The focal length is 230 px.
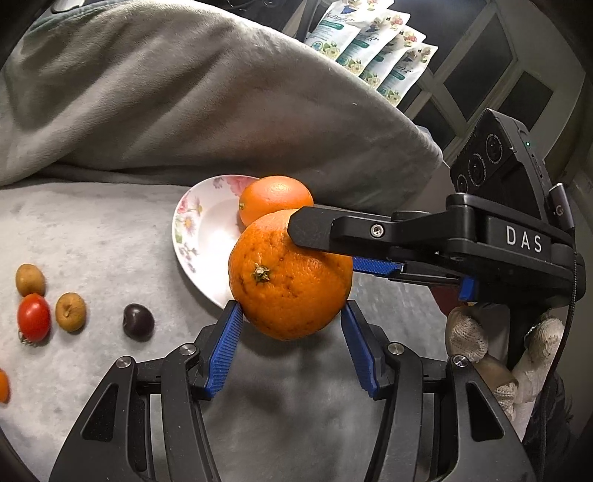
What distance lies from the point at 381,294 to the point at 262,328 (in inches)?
8.62

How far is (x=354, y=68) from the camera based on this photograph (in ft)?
1.105

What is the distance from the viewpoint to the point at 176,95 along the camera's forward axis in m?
0.153

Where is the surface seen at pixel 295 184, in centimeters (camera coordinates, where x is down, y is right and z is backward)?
(-6.1, 0.3, -21.7)

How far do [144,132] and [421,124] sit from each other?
1.617 meters

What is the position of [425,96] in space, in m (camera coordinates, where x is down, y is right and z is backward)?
(-0.919, 0.821, -0.997)

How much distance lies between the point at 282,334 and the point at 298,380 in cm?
8.0

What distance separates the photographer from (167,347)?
0.431ft

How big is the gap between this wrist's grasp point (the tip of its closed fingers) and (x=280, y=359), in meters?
0.067

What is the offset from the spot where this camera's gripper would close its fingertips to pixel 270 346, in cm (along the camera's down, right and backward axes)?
(4.6, -1.7, -4.1)

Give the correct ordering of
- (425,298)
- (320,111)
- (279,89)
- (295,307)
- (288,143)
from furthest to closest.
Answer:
(425,298)
(288,143)
(320,111)
(279,89)
(295,307)

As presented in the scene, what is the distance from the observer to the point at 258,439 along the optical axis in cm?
11.5

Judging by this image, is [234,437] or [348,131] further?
[348,131]

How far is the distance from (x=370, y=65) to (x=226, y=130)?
0.378 m

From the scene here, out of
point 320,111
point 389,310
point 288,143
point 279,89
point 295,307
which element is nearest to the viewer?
point 295,307

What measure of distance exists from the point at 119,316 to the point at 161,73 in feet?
0.649

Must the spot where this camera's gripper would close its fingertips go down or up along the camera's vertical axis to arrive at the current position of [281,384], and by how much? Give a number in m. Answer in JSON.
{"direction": "down", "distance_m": 0.072}

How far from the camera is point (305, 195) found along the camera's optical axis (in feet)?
0.717

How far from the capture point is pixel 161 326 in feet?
0.455

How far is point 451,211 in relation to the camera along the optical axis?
0.057m

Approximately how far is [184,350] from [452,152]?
2132 mm

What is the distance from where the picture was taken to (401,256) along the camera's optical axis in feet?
0.268

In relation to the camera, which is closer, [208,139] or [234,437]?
[234,437]

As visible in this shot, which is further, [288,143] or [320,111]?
[288,143]

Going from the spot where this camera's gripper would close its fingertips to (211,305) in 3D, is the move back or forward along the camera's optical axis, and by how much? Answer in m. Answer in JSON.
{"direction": "forward", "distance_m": 0.040}

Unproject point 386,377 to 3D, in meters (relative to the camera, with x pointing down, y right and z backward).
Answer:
(0.046, 0.033, -0.065)

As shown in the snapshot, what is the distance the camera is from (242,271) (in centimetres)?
11.0
